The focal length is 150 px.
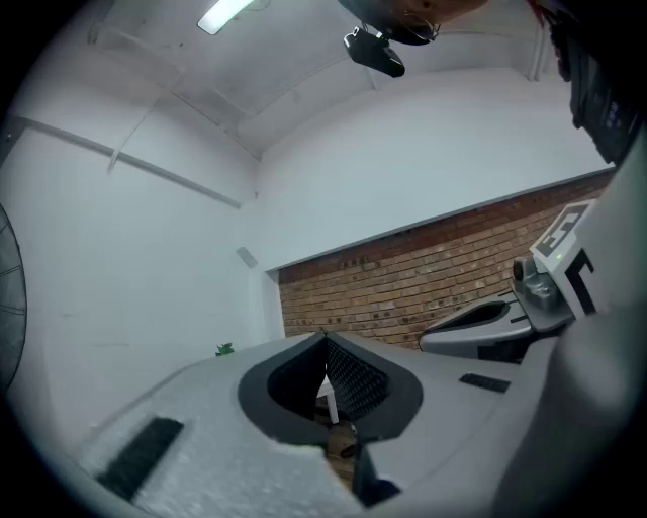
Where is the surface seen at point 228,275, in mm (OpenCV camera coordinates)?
(-832, 151, 1218)

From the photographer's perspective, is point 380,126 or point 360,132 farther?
point 360,132

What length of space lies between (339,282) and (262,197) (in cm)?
128.8

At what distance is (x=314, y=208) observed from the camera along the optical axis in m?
1.22

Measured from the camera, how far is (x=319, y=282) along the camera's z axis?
4.160ft

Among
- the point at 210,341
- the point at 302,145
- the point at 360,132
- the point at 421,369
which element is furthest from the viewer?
the point at 302,145

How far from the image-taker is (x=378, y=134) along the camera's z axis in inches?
41.39

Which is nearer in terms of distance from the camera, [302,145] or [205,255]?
[205,255]

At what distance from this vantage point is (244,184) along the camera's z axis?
5.064ft

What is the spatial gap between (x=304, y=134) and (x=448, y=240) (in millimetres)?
1836

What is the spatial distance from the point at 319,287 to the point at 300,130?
6.225ft

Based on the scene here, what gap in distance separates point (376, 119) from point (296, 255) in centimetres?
145.5

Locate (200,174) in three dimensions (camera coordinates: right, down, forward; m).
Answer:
(-1.128, -0.776, 1.075)

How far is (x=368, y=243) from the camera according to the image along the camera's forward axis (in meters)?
1.11

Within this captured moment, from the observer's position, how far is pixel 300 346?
0.09 metres

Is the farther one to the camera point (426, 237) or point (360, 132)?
point (360, 132)

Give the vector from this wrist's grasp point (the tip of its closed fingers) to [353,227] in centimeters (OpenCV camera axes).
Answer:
(20.0, -27.3, 92.5)

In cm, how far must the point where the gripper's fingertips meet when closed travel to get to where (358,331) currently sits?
108.0

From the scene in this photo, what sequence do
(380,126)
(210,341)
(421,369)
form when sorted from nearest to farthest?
(421,369) < (210,341) < (380,126)

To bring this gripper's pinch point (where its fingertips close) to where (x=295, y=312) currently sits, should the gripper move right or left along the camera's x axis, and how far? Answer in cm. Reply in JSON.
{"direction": "left", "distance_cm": 26.1}

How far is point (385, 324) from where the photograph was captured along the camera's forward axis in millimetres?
962

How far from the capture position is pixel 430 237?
35.54 inches

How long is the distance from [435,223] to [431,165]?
405 mm

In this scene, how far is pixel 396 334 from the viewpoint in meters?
0.91

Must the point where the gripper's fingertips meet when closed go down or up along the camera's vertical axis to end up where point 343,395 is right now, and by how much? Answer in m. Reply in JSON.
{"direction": "down", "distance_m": 0.031}

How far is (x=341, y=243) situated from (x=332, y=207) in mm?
302

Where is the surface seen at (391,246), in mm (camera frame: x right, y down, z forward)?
(485, -87, 1027)
